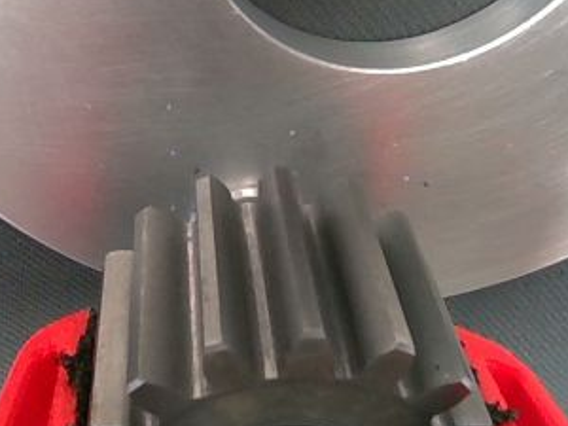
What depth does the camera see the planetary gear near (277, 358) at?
approximately 71 millimeters
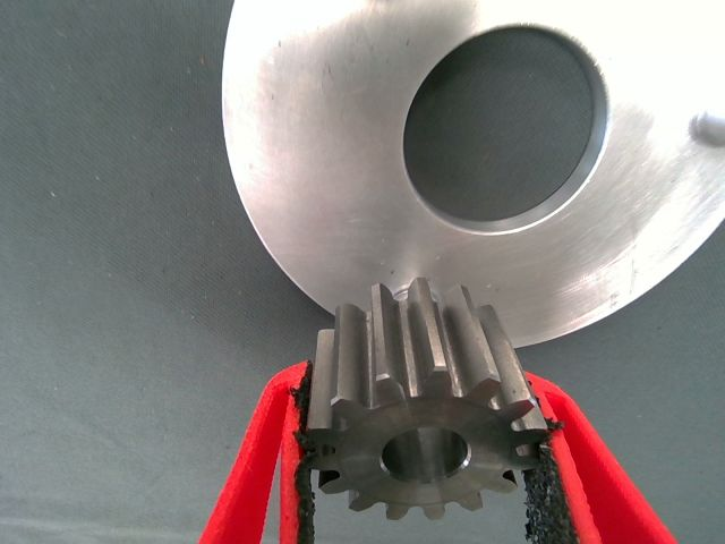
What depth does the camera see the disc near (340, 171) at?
approximately 112 millimeters
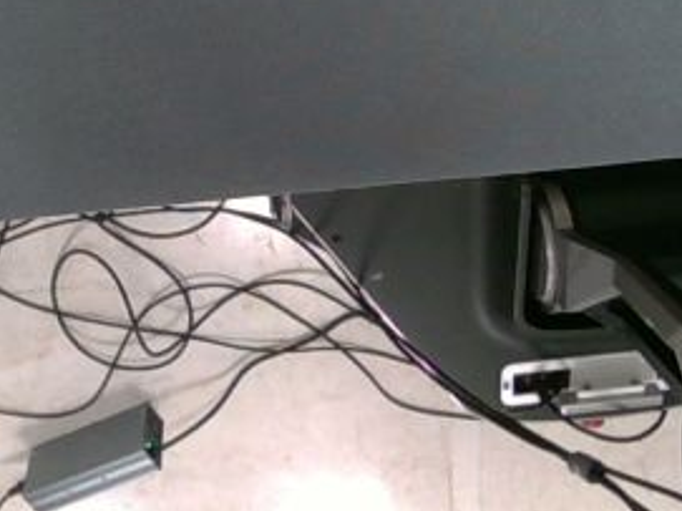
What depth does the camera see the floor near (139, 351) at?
approximately 1443 millimeters
